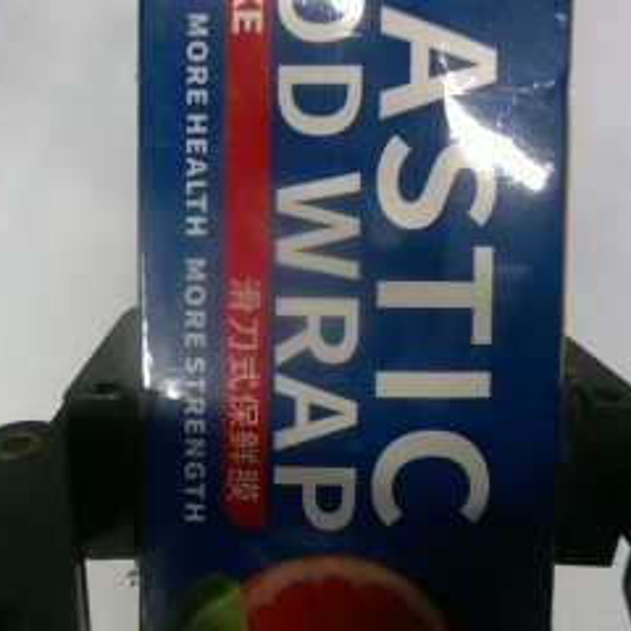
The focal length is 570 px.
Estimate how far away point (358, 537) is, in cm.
6.2
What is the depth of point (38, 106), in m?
0.252
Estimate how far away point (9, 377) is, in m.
0.244
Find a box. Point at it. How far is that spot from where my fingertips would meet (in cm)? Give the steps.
Where the fingertips would meet: pixel (315, 348), depth ≈ 11.2 cm
Box: pixel (358, 316), depth ≈ 6.0 cm
Forward = object depth − fingertip depth = 6.0 − 11.2 = -5.2 cm
Right of the fingertips ≈ 0.0 cm
Down from the fingertips ≈ -0.6 cm
Total distance = √(forward² + right² + down²) = √((-5.2)² + 0.0² + (-0.6)²) = 5.2 cm
